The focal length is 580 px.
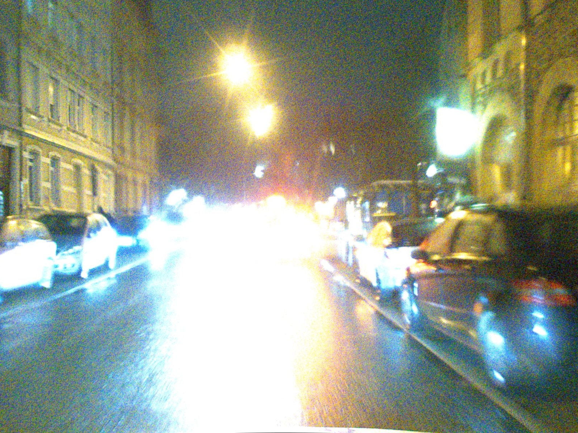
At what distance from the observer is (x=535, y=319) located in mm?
4657

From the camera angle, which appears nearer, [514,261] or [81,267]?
[514,261]

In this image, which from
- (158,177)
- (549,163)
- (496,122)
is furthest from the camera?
(158,177)

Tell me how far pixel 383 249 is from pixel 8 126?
51.9 ft

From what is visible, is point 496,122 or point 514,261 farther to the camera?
point 496,122

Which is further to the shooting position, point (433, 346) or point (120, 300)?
point (120, 300)

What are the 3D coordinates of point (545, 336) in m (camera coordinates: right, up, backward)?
(2.02, -0.90, -4.62)

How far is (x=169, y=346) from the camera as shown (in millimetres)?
6956

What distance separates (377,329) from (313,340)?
1034 mm

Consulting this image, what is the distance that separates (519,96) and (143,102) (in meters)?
35.4

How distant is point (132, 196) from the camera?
135ft

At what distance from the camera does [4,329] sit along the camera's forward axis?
25.9ft

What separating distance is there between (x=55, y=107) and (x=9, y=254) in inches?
673

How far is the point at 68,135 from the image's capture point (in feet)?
88.3

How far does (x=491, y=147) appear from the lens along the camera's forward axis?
51.8 ft

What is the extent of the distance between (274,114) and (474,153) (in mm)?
48659

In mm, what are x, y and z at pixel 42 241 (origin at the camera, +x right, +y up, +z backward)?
(-5204, -497, -12270)

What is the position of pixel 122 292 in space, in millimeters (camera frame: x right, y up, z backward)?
(-3285, -1424, -11480)

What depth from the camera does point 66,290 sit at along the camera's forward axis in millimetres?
12219

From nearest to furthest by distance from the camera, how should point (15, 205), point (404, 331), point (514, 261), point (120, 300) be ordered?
point (514, 261) → point (404, 331) → point (120, 300) → point (15, 205)

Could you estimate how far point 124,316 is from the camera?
28.8 ft

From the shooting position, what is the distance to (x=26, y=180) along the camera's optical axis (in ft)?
72.2

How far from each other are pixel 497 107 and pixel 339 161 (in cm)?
3111
